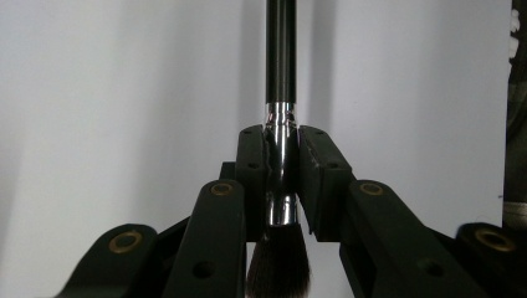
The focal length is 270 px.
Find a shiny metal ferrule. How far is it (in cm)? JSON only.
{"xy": [280, 133], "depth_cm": 8.9}
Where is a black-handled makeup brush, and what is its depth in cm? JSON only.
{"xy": [279, 275], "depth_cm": 8.4}
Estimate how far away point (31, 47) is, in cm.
16.2
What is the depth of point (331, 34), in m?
0.154
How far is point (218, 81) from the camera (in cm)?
15.5
